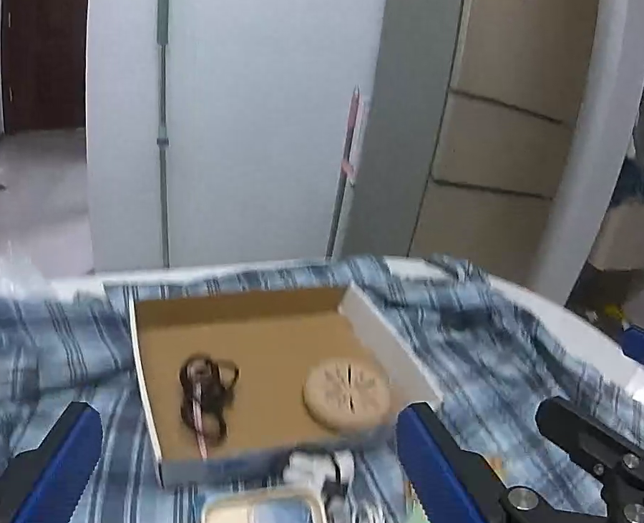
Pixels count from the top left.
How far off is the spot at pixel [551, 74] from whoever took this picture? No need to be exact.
about 108 centimetres
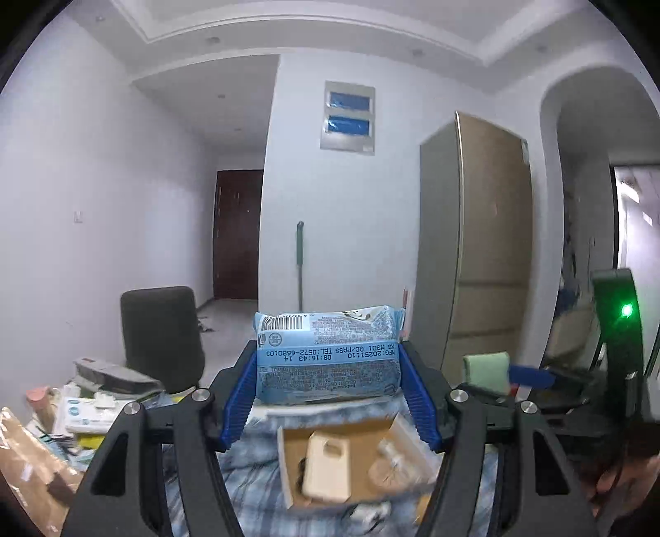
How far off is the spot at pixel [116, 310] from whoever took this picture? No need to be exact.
about 150 centimetres
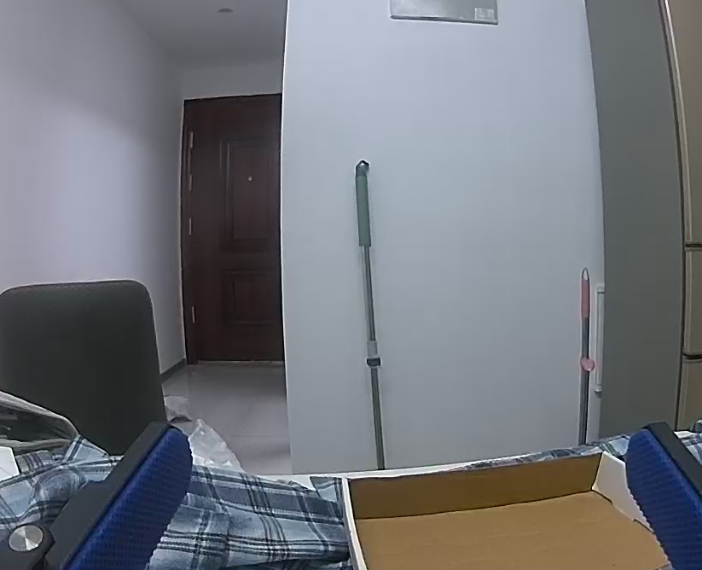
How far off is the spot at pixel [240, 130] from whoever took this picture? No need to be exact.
about 408 centimetres
